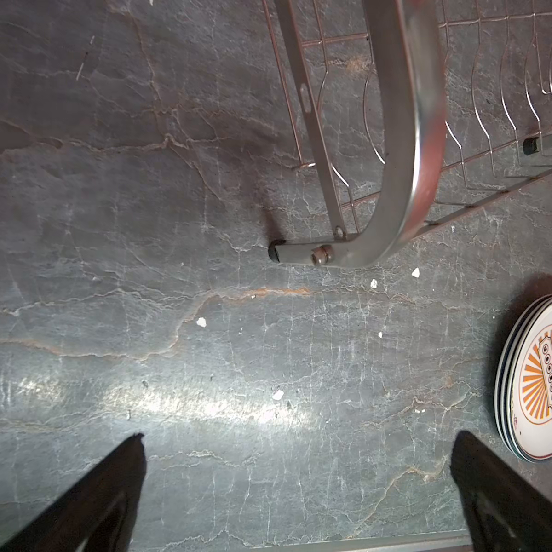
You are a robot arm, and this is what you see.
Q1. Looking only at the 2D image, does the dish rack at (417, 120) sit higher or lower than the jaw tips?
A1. higher

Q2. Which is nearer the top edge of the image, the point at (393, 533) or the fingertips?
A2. the fingertips

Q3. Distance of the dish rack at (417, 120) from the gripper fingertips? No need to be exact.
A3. 9 centimeters

